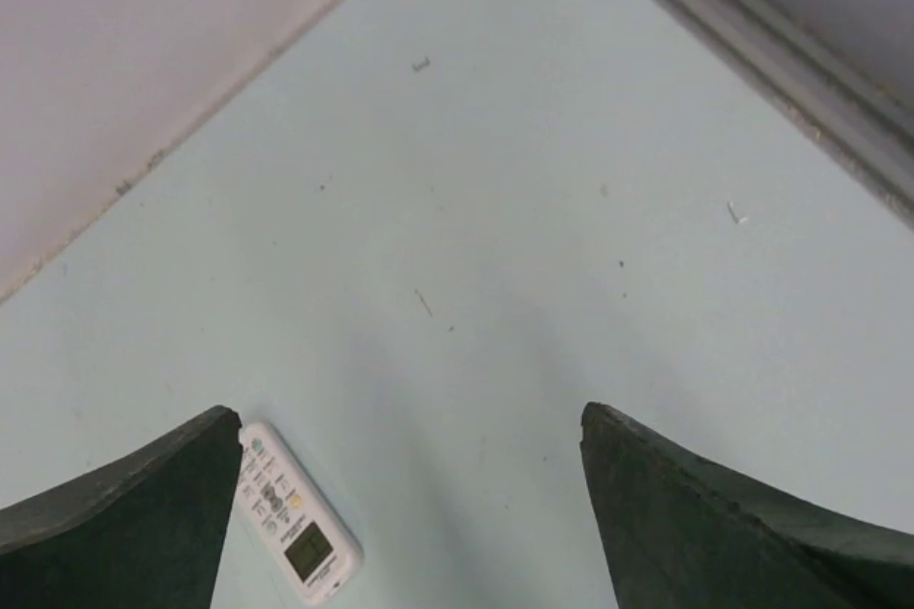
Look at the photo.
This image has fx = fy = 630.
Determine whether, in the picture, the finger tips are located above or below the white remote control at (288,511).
Above.
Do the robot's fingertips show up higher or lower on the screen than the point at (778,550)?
Higher.
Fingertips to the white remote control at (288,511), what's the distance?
Approx. 316 mm.
